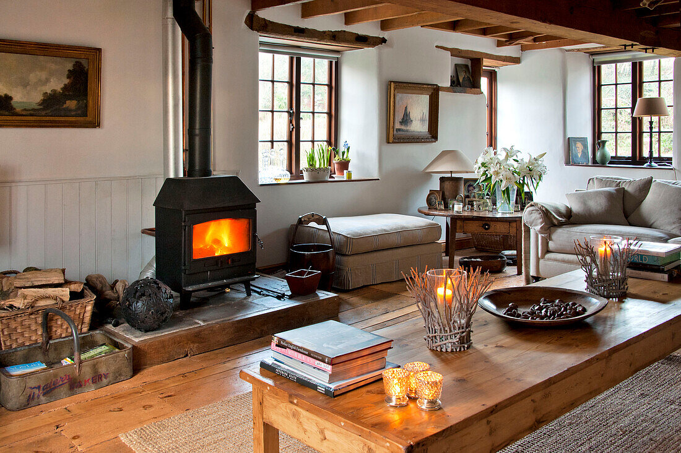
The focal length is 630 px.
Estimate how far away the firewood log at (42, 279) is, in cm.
358.2
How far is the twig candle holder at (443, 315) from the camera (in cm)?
205.3
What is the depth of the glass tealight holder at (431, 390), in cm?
161.8
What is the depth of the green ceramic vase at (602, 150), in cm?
743.4
